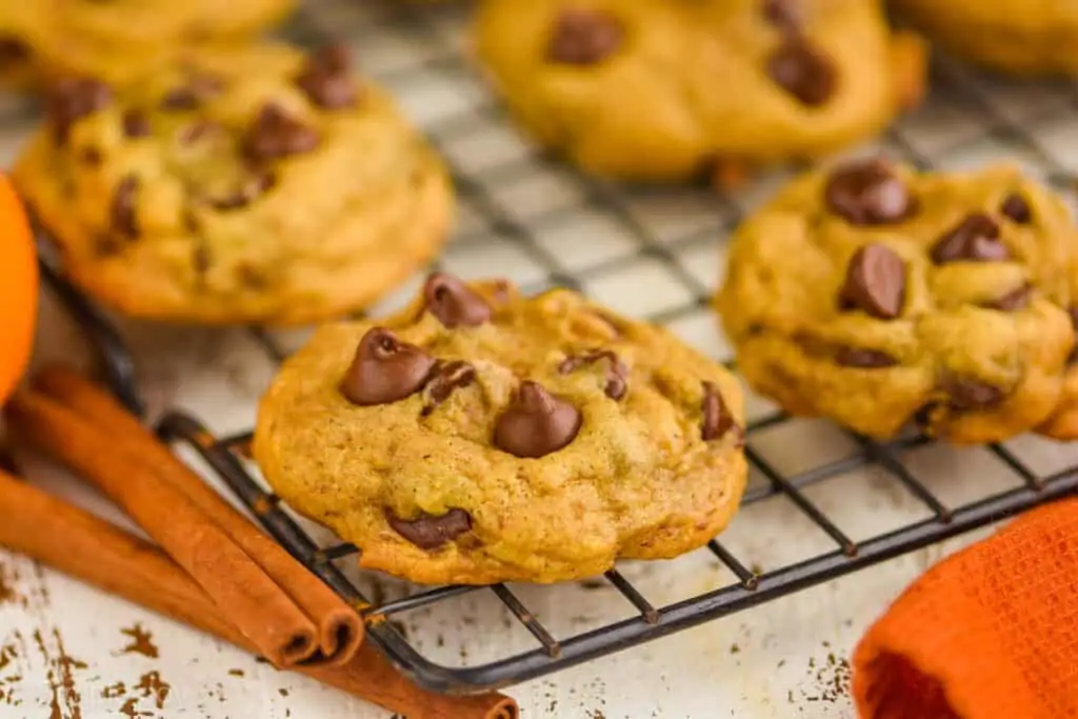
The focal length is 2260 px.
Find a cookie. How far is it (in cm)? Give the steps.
Position in the image: (503, 438)
Opposite edges: (258, 424), (741, 446)
Size in pixels = sqrt((741 - 258)^2 + (446 - 424)^2) = 484 px
Physical size ≈ 6.2 cm
Depth = focal length * physical size / size in pixels = 2260 * 6.2 / 484 = 29.0 cm
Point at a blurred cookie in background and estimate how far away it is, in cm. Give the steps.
Position in the image: (236, 190)
Opposite edges: (16, 180), (450, 196)
Size in pixels = sqrt((450 - 16)^2 + (196 - 180)^2) = 434 px
Physical size ≈ 6.5 cm
Depth = focal length * physical size / size in pixels = 2260 * 6.5 / 434 = 33.8 cm
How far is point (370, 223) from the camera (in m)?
0.34
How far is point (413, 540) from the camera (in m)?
0.28
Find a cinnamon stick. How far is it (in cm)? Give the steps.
Position in the image: (215, 507)
Opposite edges: (53, 365), (357, 643)
Size in pixels = sqrt((357 - 53)^2 + (643 - 365)^2) = 412 px
Physical size ≈ 5.5 cm
Depth = focal length * physical size / size in pixels = 2260 * 5.5 / 412 = 30.2 cm
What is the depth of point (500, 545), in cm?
28.1
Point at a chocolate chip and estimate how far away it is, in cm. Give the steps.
Position in the image: (385, 370)
Opposite edges: (341, 386), (428, 355)
Size in pixels = sqrt((428 - 341)^2 + (386 - 355)^2) = 92 px
Physical size ≈ 1.2 cm
Depth = focal length * physical size / size in pixels = 2260 * 1.2 / 92 = 29.5 cm
